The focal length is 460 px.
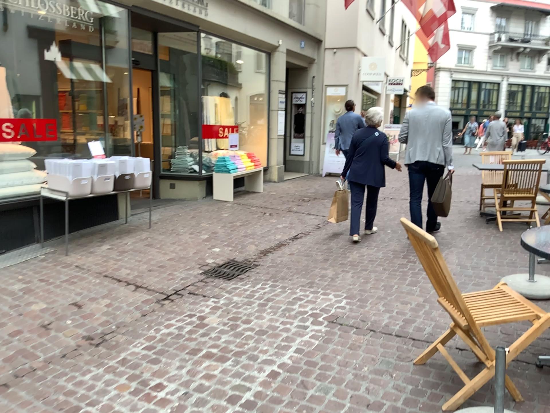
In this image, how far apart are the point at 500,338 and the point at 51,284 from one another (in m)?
3.77

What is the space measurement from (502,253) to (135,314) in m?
3.57

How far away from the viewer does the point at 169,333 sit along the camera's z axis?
330cm

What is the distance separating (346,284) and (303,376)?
1.51 metres

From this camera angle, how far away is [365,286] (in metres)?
3.96

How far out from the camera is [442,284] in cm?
240

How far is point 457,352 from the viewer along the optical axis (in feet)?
9.01

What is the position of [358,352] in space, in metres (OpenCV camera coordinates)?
(0.55, 0.91, 2.86)

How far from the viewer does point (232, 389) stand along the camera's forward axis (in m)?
2.55

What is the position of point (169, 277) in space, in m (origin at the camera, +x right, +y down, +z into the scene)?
(-0.97, 0.68, 4.39)

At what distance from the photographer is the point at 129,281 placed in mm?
4344

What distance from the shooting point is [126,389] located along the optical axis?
2623 mm

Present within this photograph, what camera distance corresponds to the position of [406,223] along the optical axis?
7.77 feet

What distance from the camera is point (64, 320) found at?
3.55 meters

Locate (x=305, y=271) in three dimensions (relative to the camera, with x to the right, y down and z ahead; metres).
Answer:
(0.34, 0.62, 4.44)

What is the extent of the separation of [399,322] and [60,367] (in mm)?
2278

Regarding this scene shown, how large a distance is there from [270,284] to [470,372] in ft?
6.39

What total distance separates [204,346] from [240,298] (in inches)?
32.1
